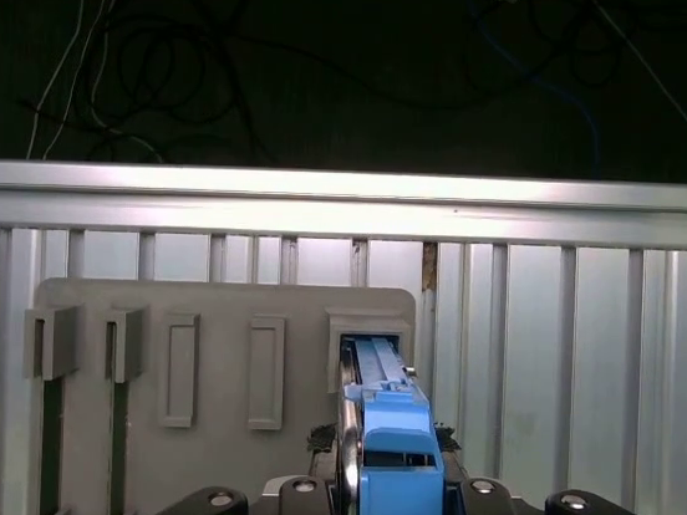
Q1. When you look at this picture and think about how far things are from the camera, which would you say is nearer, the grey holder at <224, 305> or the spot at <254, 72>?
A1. The grey holder at <224, 305> is closest.

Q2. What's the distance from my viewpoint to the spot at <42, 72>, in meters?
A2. Estimated at 1.095 m.

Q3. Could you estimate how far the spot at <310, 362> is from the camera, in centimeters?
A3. Roughly 26.8 cm.

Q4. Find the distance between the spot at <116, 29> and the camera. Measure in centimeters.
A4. 109.3 cm or so.

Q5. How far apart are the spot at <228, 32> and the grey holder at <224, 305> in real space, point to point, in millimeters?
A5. Around 1000 mm.

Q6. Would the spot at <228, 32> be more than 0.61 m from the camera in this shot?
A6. yes

